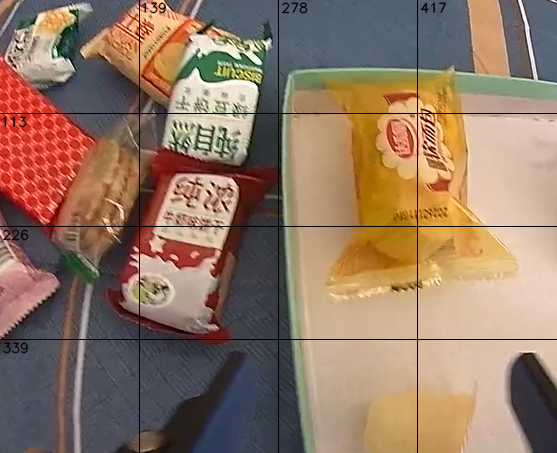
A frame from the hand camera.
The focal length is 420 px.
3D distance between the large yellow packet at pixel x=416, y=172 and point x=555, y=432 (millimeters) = 99
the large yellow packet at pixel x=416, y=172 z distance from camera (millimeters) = 140
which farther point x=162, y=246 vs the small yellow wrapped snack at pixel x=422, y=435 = point x=162, y=246
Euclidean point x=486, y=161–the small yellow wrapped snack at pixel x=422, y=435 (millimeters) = 145
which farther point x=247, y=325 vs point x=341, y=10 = point x=341, y=10
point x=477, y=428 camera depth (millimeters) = 146
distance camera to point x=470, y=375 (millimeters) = 155
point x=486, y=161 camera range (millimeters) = 198
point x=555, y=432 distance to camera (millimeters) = 63
